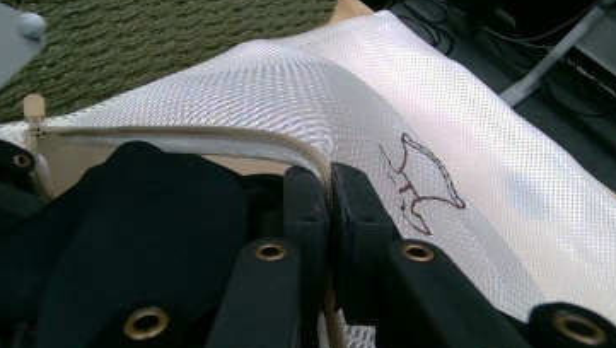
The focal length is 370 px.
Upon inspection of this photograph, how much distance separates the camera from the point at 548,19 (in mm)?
1500

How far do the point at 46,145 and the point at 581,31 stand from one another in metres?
1.63

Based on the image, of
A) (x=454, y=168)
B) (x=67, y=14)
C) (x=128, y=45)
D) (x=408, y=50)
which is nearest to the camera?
(x=67, y=14)

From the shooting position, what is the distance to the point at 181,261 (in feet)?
0.28

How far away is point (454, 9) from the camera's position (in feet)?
5.77

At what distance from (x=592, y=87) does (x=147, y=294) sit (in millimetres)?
2074

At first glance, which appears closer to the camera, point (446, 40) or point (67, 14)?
point (67, 14)

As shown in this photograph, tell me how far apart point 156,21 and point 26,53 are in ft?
0.61

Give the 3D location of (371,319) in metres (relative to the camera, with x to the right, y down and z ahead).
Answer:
(0.013, 0.031, 0.080)

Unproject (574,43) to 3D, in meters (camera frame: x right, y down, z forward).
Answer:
(0.932, -0.458, 1.350)

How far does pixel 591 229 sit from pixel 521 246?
0.07 metres

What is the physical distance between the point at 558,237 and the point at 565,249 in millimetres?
10

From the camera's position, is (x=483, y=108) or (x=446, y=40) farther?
(x=446, y=40)

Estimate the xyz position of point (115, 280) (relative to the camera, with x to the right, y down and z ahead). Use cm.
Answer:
(-4.3, 2.4, 7.9)

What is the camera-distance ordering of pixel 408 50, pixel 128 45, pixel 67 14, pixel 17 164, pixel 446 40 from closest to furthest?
pixel 17 164, pixel 67 14, pixel 128 45, pixel 408 50, pixel 446 40

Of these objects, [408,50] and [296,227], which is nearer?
[296,227]

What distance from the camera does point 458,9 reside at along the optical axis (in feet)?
5.71

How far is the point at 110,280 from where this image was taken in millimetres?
79

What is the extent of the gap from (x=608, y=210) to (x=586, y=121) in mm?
1541

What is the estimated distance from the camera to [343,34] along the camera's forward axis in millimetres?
387

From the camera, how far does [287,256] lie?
7.0cm

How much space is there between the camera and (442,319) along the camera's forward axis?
2.18 inches

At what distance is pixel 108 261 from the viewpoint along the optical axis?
0.08m
